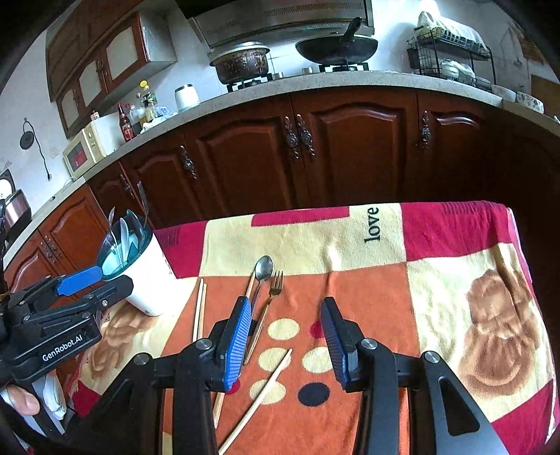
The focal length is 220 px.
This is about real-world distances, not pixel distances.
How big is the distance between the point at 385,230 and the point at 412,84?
518mm

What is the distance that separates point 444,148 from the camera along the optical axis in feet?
1.72

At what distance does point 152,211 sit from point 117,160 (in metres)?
0.33

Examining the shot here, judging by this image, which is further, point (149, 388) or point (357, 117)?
point (357, 117)

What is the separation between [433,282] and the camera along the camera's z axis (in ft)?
0.81

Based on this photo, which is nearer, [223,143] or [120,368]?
[120,368]

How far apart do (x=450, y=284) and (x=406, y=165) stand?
536 millimetres

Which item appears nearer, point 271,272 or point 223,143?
point 271,272

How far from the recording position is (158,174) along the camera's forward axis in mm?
775

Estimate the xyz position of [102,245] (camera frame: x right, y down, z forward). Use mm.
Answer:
(-315, -6, 281)

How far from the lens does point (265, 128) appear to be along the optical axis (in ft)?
2.02

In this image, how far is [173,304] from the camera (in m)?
0.33

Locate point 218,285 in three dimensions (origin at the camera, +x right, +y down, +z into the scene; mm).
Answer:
(-105, 61, 342)

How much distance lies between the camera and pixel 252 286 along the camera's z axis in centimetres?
32.6

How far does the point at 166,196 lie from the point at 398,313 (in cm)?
96.1

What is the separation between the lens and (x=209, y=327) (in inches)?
11.14

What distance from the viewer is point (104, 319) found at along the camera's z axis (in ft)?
1.11

